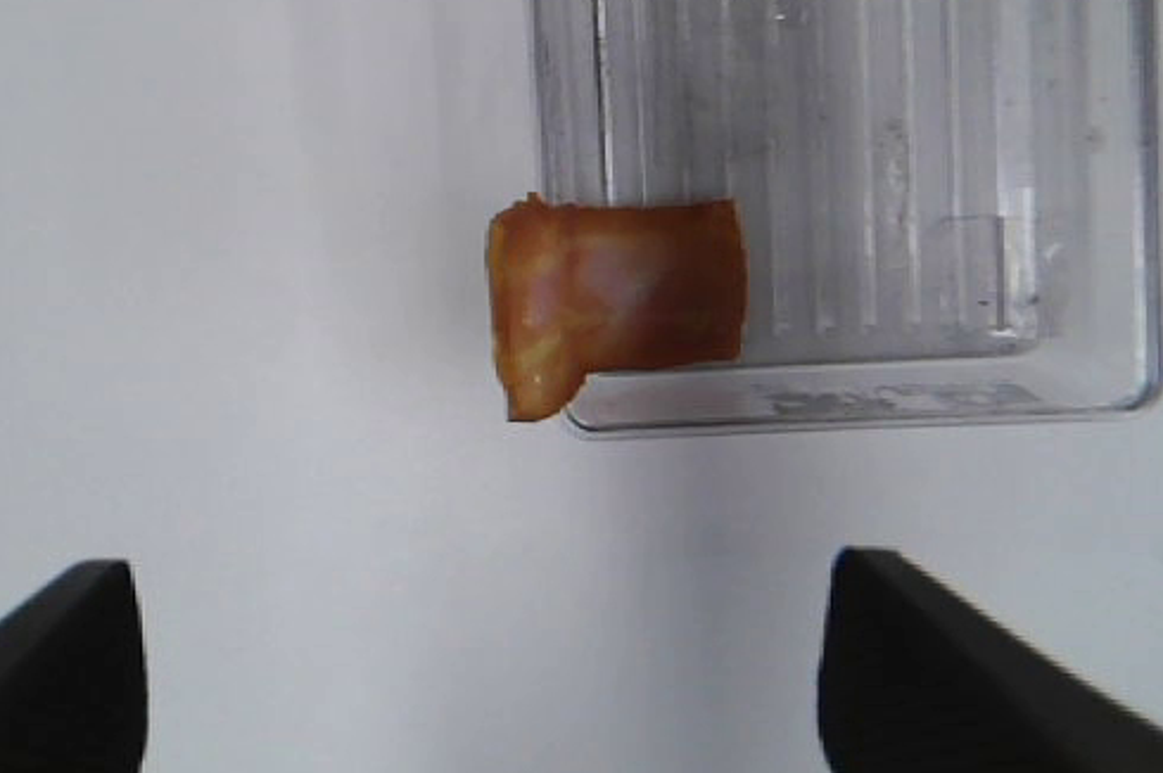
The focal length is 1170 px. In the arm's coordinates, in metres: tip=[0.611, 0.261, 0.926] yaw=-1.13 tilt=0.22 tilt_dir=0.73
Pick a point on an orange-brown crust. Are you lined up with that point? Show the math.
Orange-brown crust: pixel (596, 288)
Spot straight below the gripper: (506, 406)
Gap right in the picture ≈ 0.022 m
Gap up in the picture ≈ 0.015 m
Picture right, in the arm's axes = (cos(yaw), sin(yaw)) = (cos(-1.13), sin(-1.13)) = (0.427, -0.904)
Picture up, in the arm's axes = (-sin(yaw), cos(yaw)) = (0.904, 0.427)
Move = gap right * picture right + gap up * picture up = 0.022 * (0.427, -0.904) + 0.015 * (0.904, 0.427) = (0.023, -0.013) m
Goal = tip + move = (0.611, 0.261) + (0.023, -0.013) = (0.634, 0.248) m
Distance to move = sqrt(0.023^2 + (-0.013)^2) = 0.026 m
Lined up (within 0.02 m)? 0.026 >= 0.02, so no
